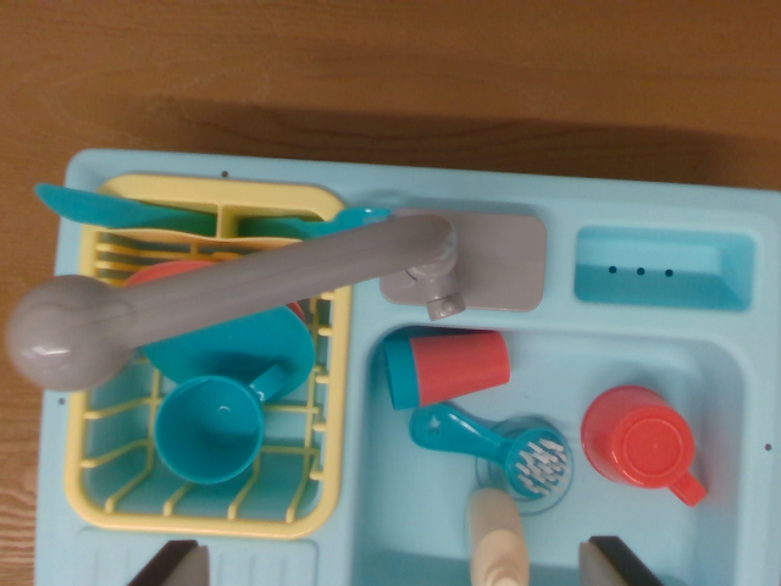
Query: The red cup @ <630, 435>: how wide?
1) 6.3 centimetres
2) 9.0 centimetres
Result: 1) 6.3 centimetres
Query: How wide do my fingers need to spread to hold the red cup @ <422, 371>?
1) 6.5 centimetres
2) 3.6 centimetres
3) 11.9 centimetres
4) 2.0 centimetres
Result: 2) 3.6 centimetres
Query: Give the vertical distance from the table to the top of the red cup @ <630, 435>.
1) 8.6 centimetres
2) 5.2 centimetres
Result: 1) 8.6 centimetres
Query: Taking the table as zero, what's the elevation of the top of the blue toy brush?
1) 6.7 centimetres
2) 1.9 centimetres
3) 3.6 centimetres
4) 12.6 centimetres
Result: 1) 6.7 centimetres
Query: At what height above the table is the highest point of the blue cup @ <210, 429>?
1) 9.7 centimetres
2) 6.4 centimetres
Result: 1) 9.7 centimetres
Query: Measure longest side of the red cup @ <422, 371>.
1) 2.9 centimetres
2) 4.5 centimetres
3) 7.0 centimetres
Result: 3) 7.0 centimetres
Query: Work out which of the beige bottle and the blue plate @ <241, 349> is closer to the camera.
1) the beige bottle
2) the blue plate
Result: 1) the beige bottle
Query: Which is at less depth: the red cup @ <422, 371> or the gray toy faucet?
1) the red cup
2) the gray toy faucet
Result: 2) the gray toy faucet
